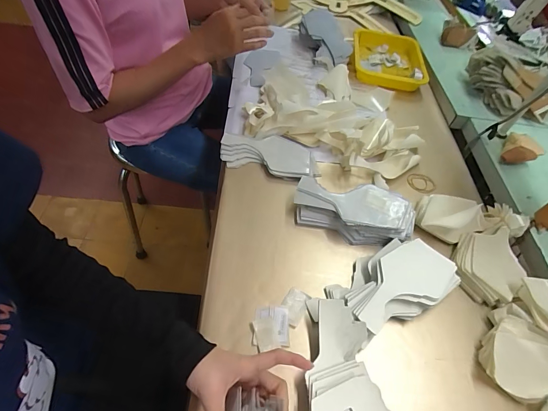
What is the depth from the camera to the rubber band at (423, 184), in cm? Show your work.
Edge pixels: (406, 178), (435, 188)
Real span across the view ≈ 6.4 cm
Span in pixels = √((435 - 406)² + (188 - 178)²) = 31 px
Focal length ≈ 320 px
Depth = focal length · real span / span in pixels = 320 · 6.4 / 31 = 66.1 cm
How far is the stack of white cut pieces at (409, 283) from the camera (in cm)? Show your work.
Edge pixels: (359, 320), (437, 252)
Real span across the view ≈ 16.4 cm
Span in pixels = √((437 - 359)² + (320 - 252)²) = 103 px
Depth = focal length · real span / span in pixels = 320 · 16.4 / 103 = 51.0 cm
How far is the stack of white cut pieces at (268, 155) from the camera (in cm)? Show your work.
Edge pixels: (220, 151), (311, 159)
Real span across the view ≈ 18.6 cm
Span in pixels = √((311 - 220)² + (159 - 151)²) = 91 px
Depth = focal length · real span / span in pixels = 320 · 18.6 / 91 = 65.4 cm
